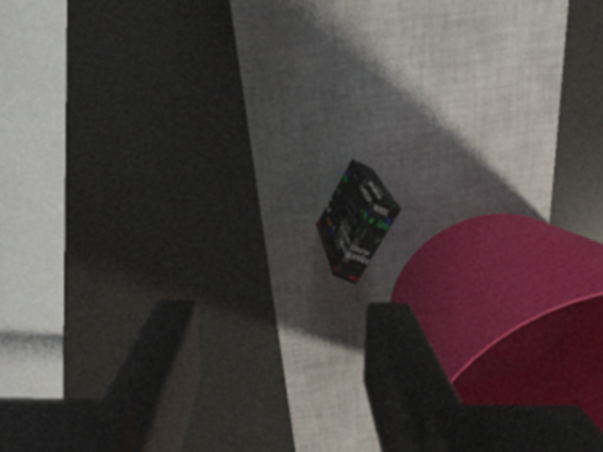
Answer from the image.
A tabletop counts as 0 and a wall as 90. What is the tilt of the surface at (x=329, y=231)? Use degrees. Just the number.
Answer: 90
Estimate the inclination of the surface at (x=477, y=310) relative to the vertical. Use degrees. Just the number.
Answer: 9
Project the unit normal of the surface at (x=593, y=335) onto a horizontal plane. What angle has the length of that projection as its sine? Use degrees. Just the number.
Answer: 78
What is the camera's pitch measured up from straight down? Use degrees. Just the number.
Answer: 26
